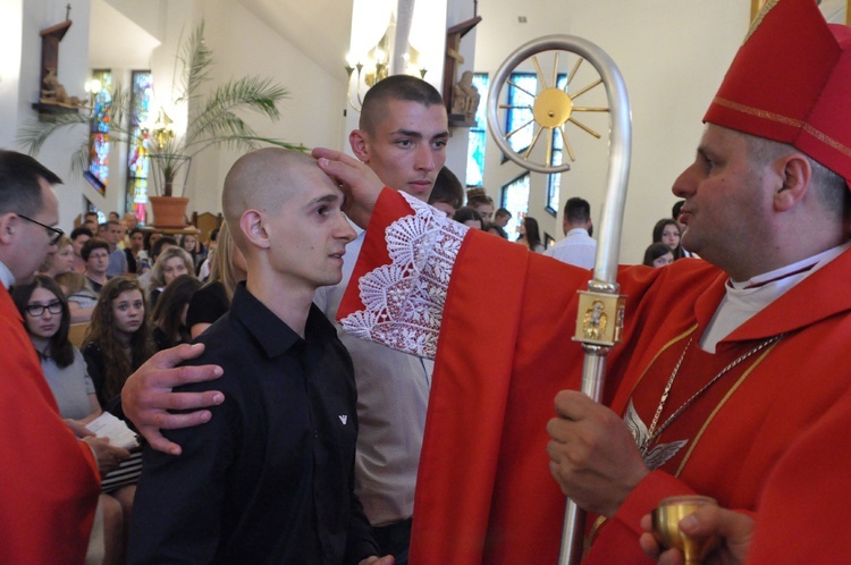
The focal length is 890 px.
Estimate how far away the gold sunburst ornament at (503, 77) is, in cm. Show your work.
Endpoints: (575, 36), (523, 169)
Actual size ~ 26.2 cm
Size in pixels = sqrt((575 - 523)**2 + (169 - 36)**2) = 143 px
Depth = focal length * actual size / size in pixels = 890 * 26.2 / 143 = 163.1 cm
